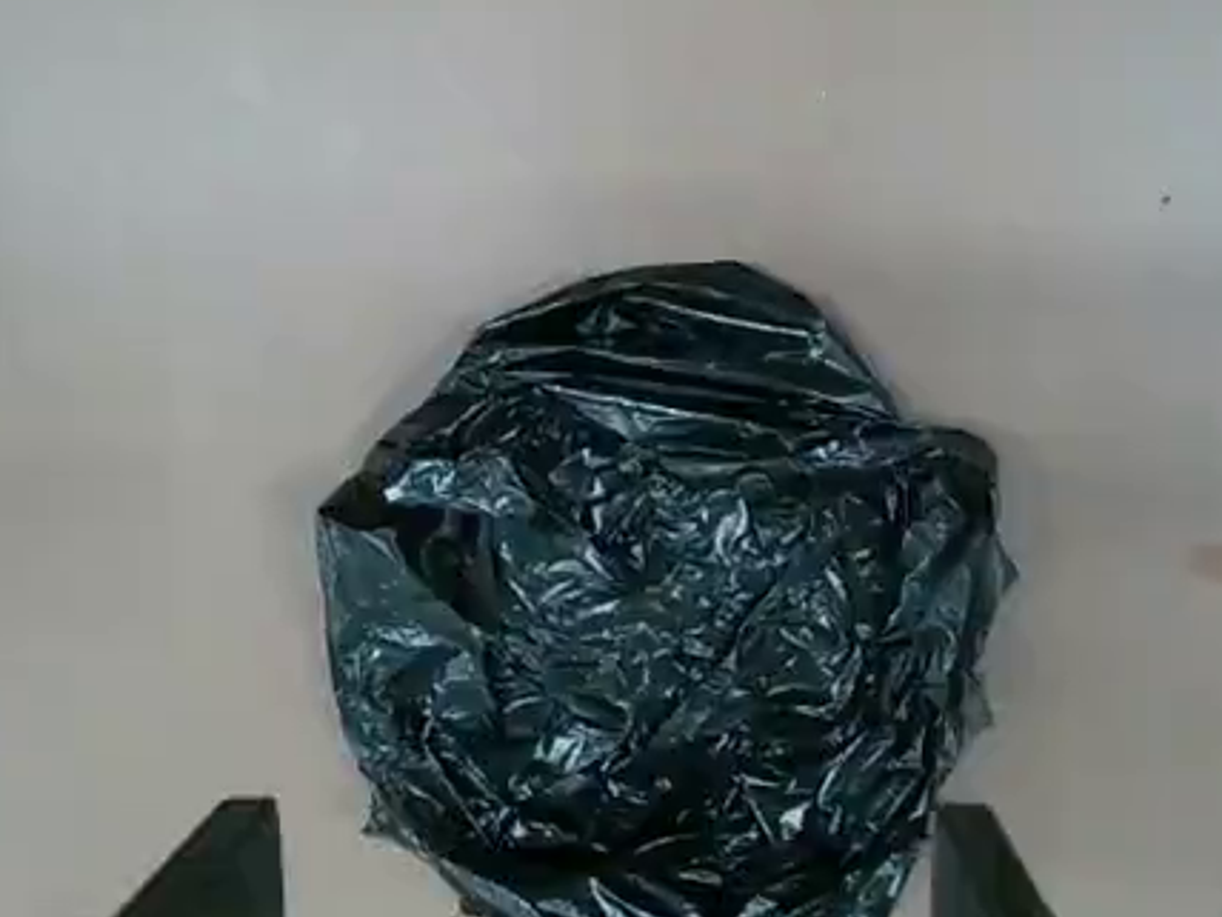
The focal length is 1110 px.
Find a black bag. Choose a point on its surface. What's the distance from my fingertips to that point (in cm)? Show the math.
Where the fingertips would meet: pixel (614, 821), depth ≈ 15.6 cm
Black bag: pixel (663, 589), depth ≈ 55.6 cm
Ahead = object depth - fingertip depth = 55.6 - 15.6 = 40.0 cm
Right of the fingertips ≈ 0.4 cm
Down from the fingertips ≈ 1.4 cm
Total distance = sqrt(ahead^2 + right^2 + down^2) = sqrt(40.0^2 + 0.4^2 + 1.4^2) = 40.0 cm
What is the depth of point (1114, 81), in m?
0.519
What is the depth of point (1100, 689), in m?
0.592
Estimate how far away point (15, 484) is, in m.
0.562
